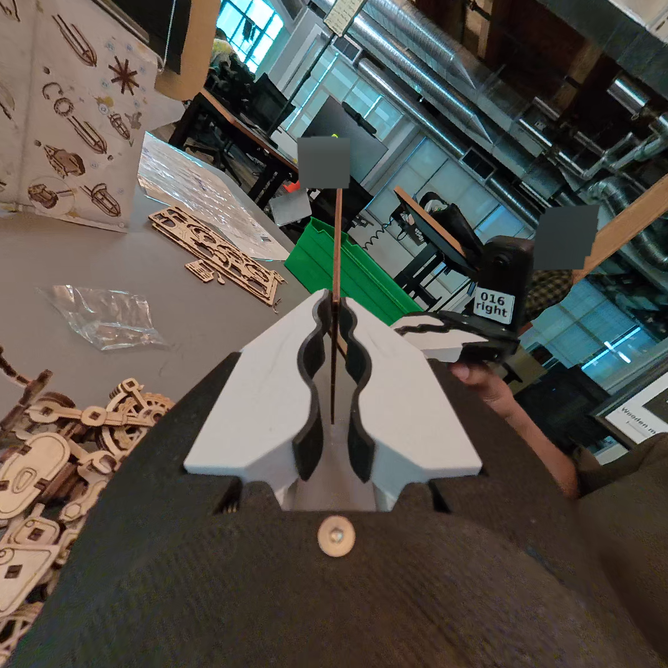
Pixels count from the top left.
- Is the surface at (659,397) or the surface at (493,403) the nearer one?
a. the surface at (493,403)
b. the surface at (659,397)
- a
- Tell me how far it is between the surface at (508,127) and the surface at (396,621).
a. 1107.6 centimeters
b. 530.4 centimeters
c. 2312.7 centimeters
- b
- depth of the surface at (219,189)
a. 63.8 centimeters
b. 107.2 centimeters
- a
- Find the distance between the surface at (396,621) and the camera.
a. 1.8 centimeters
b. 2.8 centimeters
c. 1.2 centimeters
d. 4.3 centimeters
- d
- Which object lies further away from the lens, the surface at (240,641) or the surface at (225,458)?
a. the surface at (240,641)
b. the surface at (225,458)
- b
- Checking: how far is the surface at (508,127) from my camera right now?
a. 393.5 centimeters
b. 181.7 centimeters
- a
